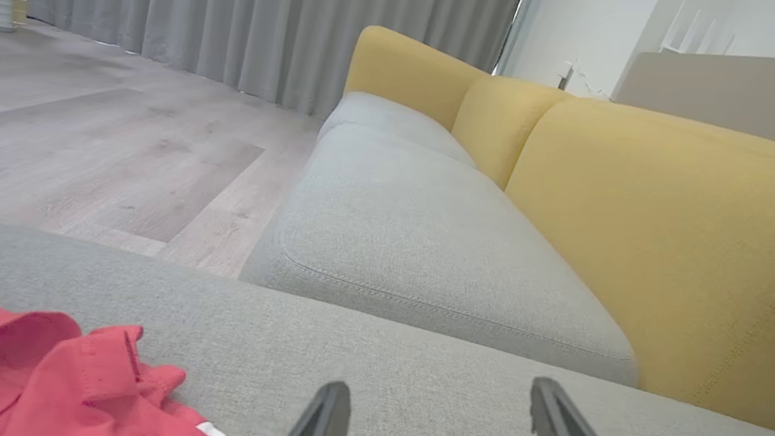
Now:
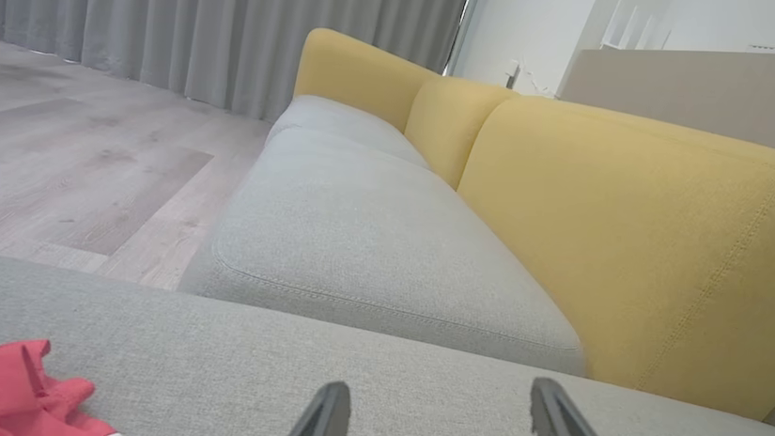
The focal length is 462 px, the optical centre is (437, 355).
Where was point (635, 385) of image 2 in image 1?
[689, 400]
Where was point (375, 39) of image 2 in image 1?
[426, 38]
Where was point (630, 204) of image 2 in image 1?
[693, 213]
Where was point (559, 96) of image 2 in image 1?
[614, 98]
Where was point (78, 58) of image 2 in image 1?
[139, 50]
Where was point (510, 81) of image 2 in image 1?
[562, 82]
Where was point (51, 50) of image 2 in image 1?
[114, 41]
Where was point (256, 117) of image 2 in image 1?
[306, 113]
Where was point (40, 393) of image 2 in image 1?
[137, 378]
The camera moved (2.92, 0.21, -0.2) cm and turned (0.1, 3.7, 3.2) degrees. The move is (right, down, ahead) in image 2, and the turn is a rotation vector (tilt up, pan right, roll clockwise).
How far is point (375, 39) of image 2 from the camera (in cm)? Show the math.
In image 1: (426, 38)
Lens distortion: small
Corrected for the turn = (426, 38) rotated by (-0.1, -3.7, -3.2) degrees = (378, 40)
Disparity in x = 378 - 375 = 3 px, too small to triangulate
Estimated depth ≈ 309.0 cm
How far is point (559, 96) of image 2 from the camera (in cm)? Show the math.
In image 1: (614, 98)
Lens distortion: small
Corrected for the turn = (614, 98) rotated by (-0.1, -3.7, -3.2) degrees = (566, 96)
Disparity in x = 566 - 559 = 7 px, too small to triangulate
Estimated depth ≈ 168.2 cm
